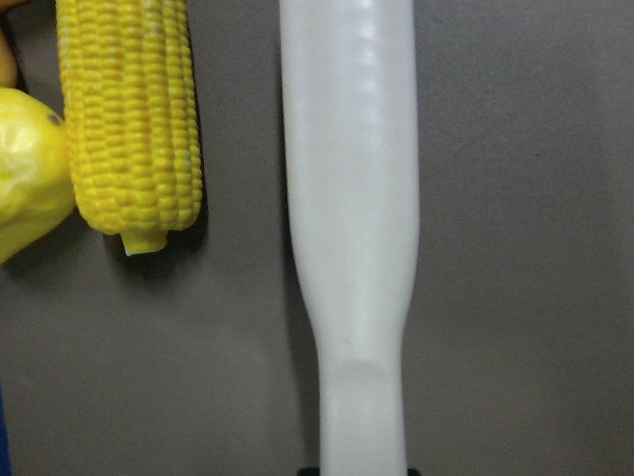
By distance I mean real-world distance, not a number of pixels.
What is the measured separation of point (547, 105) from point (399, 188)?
0.12 metres

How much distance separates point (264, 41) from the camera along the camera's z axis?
0.697 feet

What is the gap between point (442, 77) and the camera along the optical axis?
20.4cm

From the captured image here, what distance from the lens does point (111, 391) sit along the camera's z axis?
24.5cm

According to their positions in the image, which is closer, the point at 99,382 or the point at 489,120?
the point at 489,120

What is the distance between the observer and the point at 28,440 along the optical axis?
255 millimetres

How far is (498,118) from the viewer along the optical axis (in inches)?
8.00

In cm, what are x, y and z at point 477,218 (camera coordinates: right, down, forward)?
(7.0, -0.9, 20.9)

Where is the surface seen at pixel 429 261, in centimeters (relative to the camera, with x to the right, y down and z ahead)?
(5.0, 1.1, 21.4)

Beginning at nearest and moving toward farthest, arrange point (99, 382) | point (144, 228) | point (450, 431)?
point (144, 228) < point (450, 431) < point (99, 382)

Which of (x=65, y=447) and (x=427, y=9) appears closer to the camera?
(x=427, y=9)

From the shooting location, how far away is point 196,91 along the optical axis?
22.0cm

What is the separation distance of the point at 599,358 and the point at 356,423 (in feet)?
0.47

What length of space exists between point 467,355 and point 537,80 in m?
0.12

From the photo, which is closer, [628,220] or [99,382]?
[628,220]

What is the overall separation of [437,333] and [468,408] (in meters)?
0.04

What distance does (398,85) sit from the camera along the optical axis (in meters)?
0.12

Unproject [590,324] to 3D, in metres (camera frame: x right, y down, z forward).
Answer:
(0.118, 0.037, 0.208)

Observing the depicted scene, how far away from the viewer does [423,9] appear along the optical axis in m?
0.20

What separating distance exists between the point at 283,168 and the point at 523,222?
4.22 inches

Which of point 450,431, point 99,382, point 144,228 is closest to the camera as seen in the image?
point 144,228

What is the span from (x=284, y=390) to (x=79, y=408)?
0.11m

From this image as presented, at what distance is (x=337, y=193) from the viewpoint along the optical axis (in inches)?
4.77
